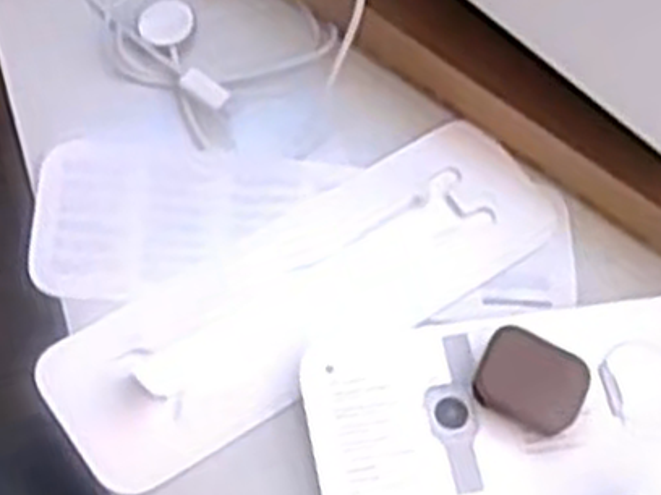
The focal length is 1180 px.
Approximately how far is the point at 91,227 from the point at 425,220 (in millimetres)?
140

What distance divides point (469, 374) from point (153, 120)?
175 mm

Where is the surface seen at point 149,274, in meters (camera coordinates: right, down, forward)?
(-0.074, 0.011, 0.482)

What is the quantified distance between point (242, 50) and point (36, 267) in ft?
0.44

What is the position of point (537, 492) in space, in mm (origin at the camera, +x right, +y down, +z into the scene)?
(77, 91, 436)

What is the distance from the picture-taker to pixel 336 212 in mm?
501

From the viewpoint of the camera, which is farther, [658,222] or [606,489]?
[658,222]

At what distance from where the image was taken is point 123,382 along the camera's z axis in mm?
453

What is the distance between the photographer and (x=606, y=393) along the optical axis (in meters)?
0.46

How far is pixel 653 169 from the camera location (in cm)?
50.4

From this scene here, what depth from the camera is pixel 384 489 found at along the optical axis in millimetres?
431

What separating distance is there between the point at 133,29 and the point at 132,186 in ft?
0.25

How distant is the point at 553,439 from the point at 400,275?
0.09 metres

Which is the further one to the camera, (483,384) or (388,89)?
(388,89)

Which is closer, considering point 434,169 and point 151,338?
point 151,338

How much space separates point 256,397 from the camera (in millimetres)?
454

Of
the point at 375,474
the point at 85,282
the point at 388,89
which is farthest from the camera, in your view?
the point at 388,89

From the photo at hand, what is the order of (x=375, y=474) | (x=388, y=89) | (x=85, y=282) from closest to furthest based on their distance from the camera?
(x=375, y=474), (x=85, y=282), (x=388, y=89)

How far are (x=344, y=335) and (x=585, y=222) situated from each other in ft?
0.40

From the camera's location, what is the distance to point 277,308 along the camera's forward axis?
474 mm

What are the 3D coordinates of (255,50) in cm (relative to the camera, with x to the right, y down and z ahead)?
(-3.4, -8.8, 53.0)

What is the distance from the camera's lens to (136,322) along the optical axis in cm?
46.7

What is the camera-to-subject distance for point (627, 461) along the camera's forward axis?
0.45m
